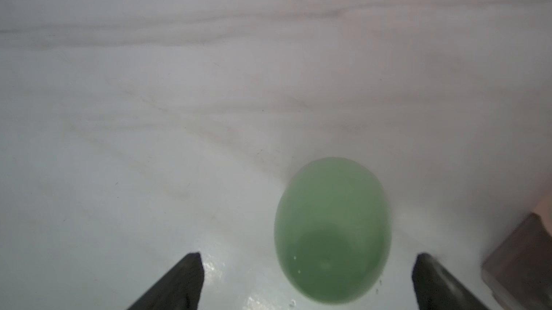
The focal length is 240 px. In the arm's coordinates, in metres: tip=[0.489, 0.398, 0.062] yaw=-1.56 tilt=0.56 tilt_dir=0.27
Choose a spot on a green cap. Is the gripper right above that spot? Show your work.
Green cap: at (332, 224)
Going straight down, the gripper lands at: (307, 270)
Gap right in the image ~ 0.010 m
Gap up in the image ~ 0.019 m
Image right, in the arm's axes = (cos(yaw), sin(yaw)) = (cos(-1.56), sin(-1.56)) = (0.011, -1.000)
Image up, in the arm's axes = (-sin(yaw), cos(yaw)) = (1.000, 0.011)
Move = gap right * image right + gap up * image up = 0.010 * (0.011, -1.000) + 0.019 * (1.000, 0.011) = (0.019, -0.010) m
Goal = tip + move = (0.489, 0.398) + (0.019, -0.010) = (0.508, 0.388) m
Length of the move = sqrt(0.019**2 + (-0.010)**2) = 0.021 m
Lined up (within 0.02 m)? 0.021 >= 0.02, so no
